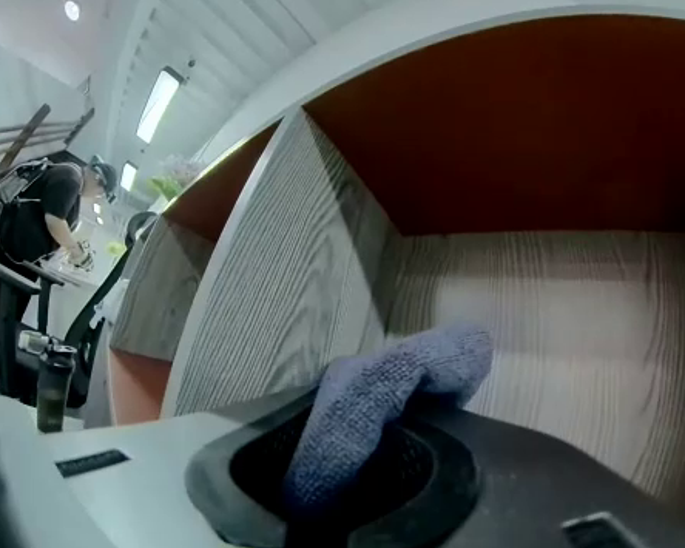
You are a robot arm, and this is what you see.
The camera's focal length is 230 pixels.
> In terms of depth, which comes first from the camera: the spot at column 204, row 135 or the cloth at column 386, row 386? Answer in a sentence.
Of the spot at column 204, row 135 and the cloth at column 386, row 386, the lower depth value goes to the cloth at column 386, row 386.
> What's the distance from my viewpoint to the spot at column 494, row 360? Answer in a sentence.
The spot at column 494, row 360 is at a depth of 4.8 inches.
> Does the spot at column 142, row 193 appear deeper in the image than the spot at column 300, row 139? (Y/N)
Y.
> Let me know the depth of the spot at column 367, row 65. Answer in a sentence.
The camera is separated from the spot at column 367, row 65 by 3.0 inches.
